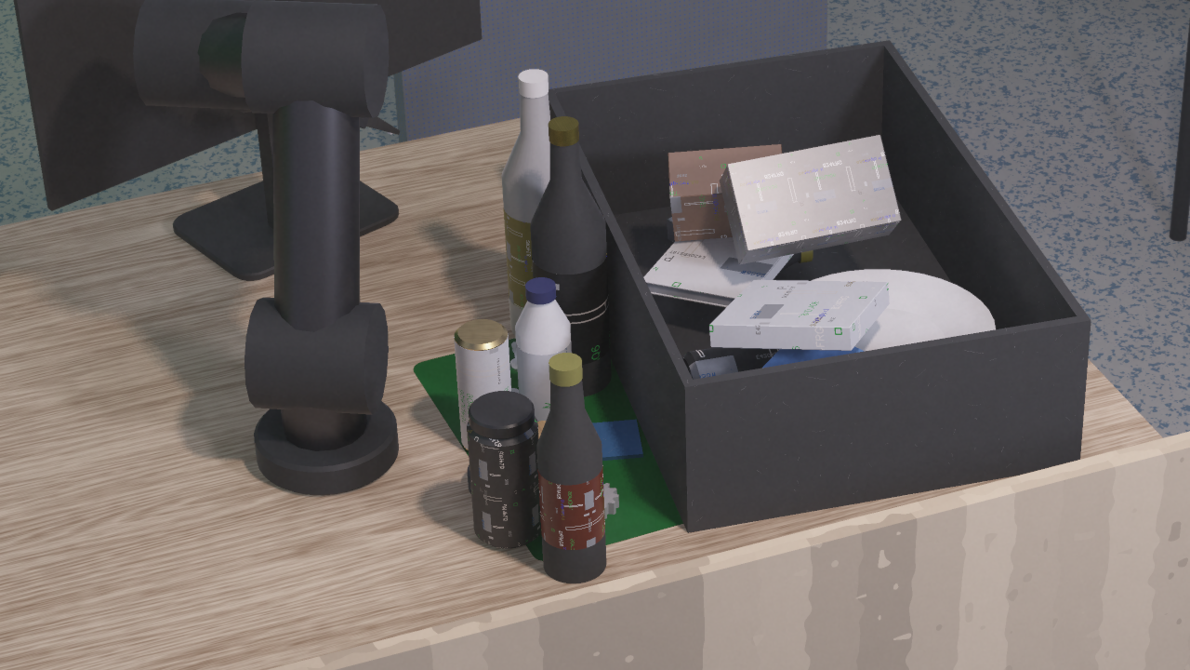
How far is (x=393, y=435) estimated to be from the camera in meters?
2.766

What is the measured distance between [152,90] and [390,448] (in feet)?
1.388

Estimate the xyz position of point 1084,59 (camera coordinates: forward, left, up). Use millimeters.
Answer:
(5072, -893, 503)

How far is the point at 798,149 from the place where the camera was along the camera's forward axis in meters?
3.173

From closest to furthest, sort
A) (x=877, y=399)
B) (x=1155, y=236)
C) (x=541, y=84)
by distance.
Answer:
(x=877, y=399)
(x=541, y=84)
(x=1155, y=236)

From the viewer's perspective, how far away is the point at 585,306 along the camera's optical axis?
2.807 meters

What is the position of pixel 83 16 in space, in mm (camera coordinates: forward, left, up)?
(2876, 529, 329)

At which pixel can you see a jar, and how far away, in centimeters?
(504, 469), 259.9 centimeters

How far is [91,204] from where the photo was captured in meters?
4.758

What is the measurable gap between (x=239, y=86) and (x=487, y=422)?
0.420 meters

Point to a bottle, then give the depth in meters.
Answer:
(539,342), 2.754 meters

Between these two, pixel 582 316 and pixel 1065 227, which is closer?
pixel 582 316

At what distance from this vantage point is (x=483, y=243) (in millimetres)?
3125

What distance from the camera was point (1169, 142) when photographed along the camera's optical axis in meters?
4.808

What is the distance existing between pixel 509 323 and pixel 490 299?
54mm

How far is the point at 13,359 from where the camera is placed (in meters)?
2.961

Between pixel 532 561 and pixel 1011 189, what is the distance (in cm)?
223.9

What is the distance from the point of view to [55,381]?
2.922 meters

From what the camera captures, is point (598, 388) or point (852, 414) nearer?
point (852, 414)
